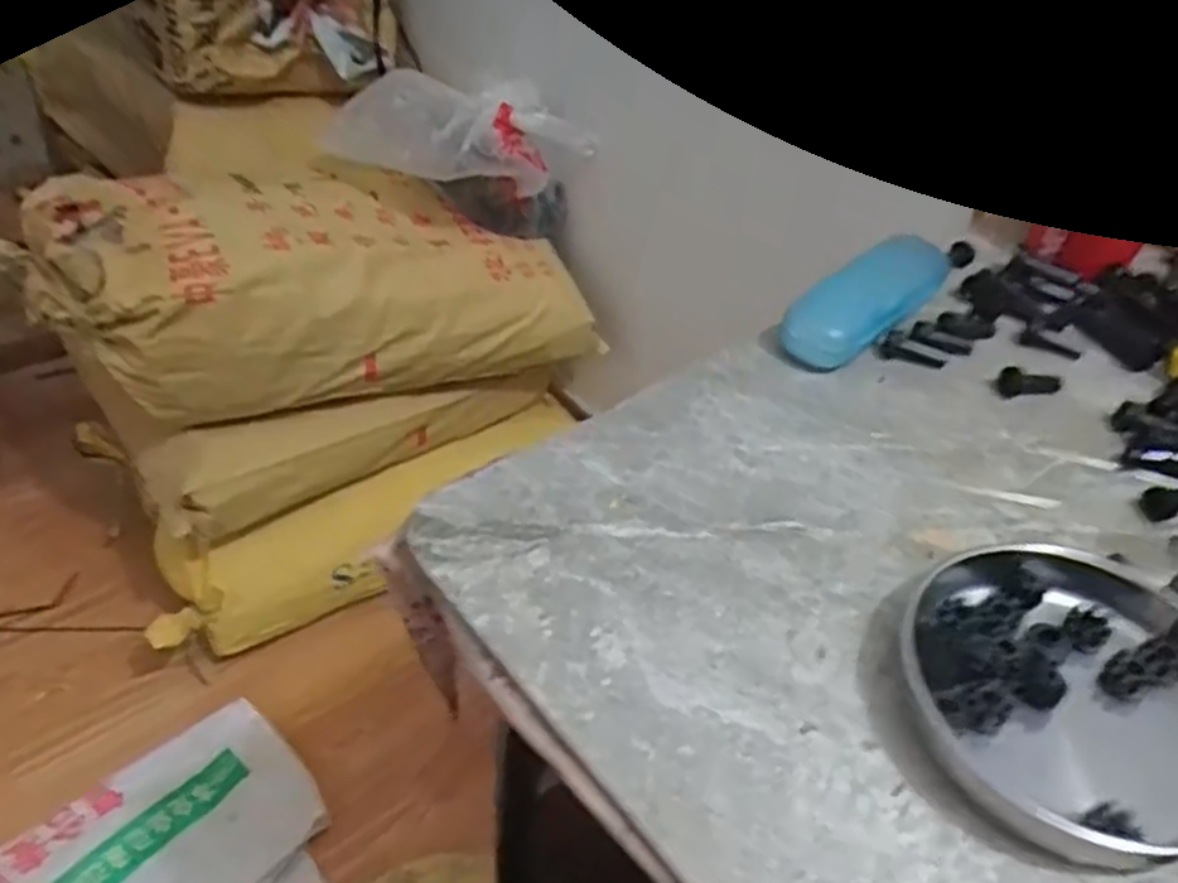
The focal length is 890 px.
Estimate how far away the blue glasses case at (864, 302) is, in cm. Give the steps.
Edges: (788, 356), (937, 246)
True span ~ 11.7 cm
Span in the image = sqrt((937 - 788)**2 + (356 - 246)**2) = 185 px
Depth = focal length * true span / span in the image = 890 * 11.7 / 185 = 56.3 cm
